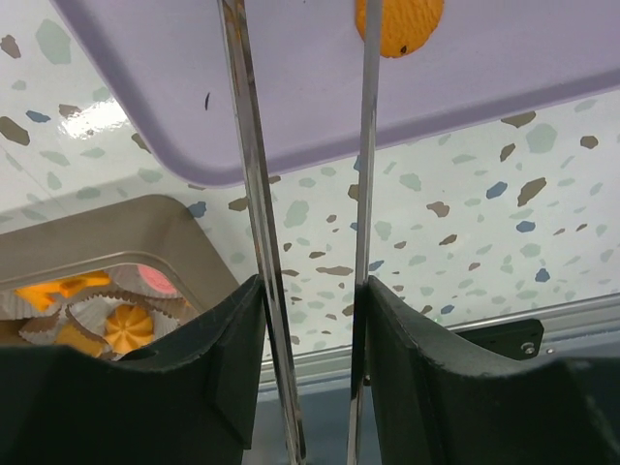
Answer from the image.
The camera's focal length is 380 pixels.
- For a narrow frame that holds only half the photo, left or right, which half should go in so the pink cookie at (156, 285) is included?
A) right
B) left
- B)
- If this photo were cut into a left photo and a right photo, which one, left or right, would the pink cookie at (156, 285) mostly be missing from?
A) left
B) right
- B)
